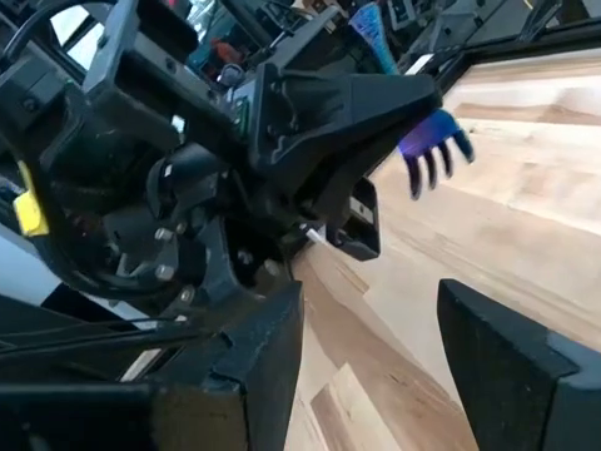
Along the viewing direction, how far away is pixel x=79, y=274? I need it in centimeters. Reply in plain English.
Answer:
The depth of pixel x=79, y=274 is 17.6 cm.
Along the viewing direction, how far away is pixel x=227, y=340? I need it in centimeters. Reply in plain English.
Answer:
The depth of pixel x=227, y=340 is 7.1 cm.
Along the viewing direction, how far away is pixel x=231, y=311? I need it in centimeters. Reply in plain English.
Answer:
The depth of pixel x=231, y=311 is 17.9 cm.
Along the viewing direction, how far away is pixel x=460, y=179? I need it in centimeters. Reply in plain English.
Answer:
The depth of pixel x=460, y=179 is 37.5 cm.
